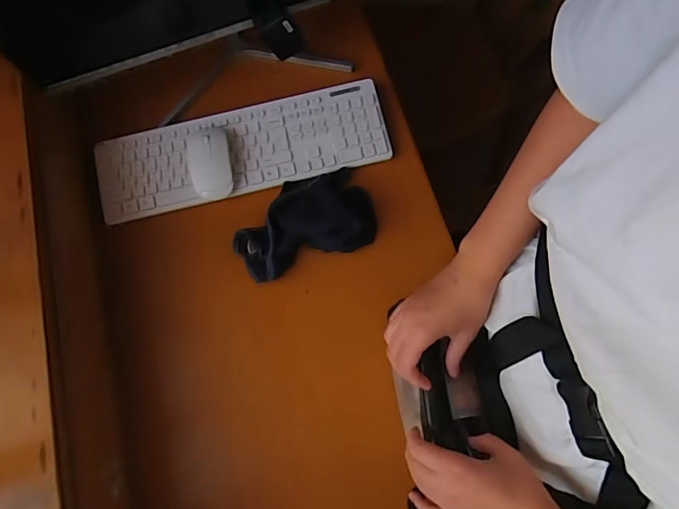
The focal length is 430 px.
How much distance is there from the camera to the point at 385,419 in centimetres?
61.6

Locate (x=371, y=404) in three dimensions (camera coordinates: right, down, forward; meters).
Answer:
(0.045, 0.215, 0.624)

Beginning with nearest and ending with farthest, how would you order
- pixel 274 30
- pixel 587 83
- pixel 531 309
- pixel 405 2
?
pixel 587 83 → pixel 531 309 → pixel 274 30 → pixel 405 2

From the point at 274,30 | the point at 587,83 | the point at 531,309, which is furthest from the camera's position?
the point at 274,30

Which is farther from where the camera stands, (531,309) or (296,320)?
(296,320)

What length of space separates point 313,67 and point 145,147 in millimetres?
287

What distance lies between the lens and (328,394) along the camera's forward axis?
63.2cm

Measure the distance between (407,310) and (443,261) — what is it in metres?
0.19

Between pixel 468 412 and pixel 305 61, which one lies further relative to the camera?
pixel 305 61

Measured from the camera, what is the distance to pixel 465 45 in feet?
3.88

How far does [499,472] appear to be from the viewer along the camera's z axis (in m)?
0.38

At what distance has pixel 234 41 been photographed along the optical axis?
660 millimetres

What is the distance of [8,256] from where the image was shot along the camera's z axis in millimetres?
525

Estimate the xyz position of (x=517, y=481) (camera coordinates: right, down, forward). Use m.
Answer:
(0.152, 0.195, 0.372)

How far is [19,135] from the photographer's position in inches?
21.33

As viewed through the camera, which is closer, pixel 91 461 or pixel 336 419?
pixel 91 461

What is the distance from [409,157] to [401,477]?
45.3 cm

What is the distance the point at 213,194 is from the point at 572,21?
478 millimetres

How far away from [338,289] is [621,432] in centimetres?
41.1

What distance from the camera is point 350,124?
651 millimetres

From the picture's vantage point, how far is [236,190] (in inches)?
25.14

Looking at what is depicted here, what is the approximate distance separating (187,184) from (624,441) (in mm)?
590

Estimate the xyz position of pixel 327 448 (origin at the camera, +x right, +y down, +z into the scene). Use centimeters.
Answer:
(-1.7, 27.2, 61.0)
